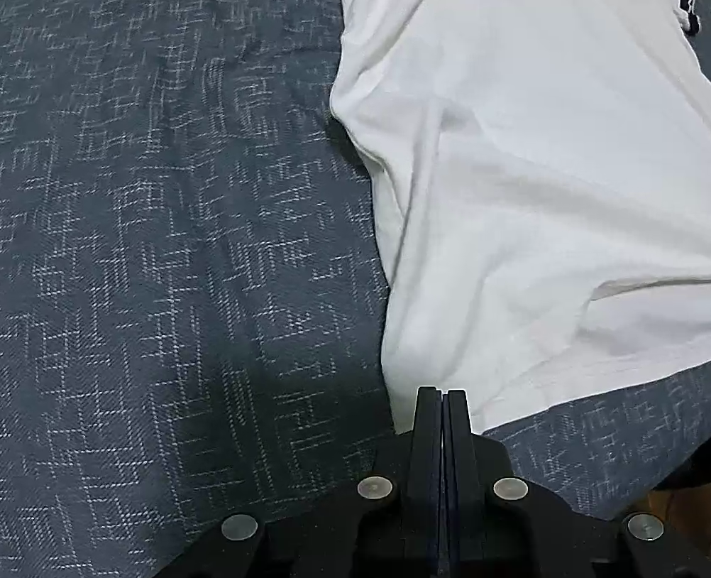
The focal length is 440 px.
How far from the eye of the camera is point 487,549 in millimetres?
62

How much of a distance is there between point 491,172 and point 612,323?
10.1 centimetres

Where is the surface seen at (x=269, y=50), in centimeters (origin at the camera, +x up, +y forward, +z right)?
(12.3, 20.0, -5.1)

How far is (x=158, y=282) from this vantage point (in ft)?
0.509

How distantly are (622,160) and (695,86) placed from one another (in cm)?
20.6

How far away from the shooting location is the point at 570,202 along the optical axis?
0.204 meters

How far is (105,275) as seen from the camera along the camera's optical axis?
0.150 metres

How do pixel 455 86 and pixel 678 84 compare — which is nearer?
pixel 455 86

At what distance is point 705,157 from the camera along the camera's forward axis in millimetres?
266

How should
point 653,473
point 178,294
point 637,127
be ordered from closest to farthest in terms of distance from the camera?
point 178,294, point 653,473, point 637,127

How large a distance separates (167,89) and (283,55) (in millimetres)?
63

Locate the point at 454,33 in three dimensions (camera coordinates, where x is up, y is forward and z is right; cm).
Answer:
(15.7, 22.7, 5.4)

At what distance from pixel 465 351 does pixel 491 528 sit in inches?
4.39

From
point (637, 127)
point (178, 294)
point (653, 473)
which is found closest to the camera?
point (178, 294)

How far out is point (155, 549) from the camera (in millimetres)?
125

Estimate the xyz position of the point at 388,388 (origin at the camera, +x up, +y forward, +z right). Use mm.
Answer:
(-39, 165, 12)

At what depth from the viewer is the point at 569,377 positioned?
18.7cm

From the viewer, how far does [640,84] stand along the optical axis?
26.9 centimetres

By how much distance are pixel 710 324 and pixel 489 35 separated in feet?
0.807

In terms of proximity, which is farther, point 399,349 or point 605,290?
point 605,290

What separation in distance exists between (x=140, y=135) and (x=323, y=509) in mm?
172

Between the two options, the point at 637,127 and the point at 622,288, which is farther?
the point at 637,127

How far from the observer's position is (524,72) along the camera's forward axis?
235mm
